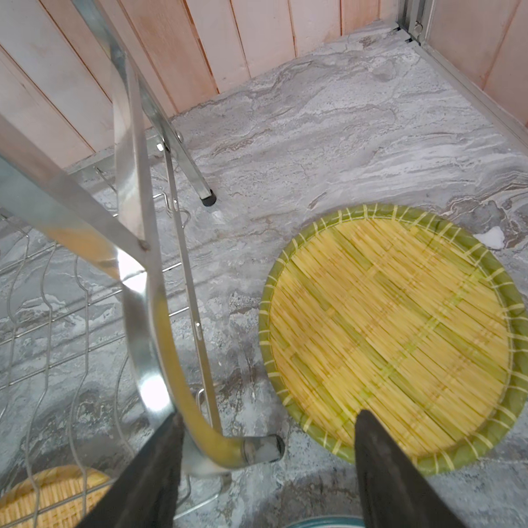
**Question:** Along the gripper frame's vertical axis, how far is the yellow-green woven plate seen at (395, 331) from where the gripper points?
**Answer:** Down 5.5 centimeters.

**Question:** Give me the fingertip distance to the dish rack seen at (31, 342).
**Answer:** 31.8 centimeters.

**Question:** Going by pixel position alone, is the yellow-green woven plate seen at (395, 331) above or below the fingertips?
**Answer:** Above.

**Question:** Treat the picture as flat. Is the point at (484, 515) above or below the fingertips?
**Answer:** Below.

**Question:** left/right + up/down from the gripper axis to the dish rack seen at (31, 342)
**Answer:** Left 23.8 centimeters, then down 11.9 centimeters.

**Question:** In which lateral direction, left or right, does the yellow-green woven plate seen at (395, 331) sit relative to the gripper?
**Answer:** Right.

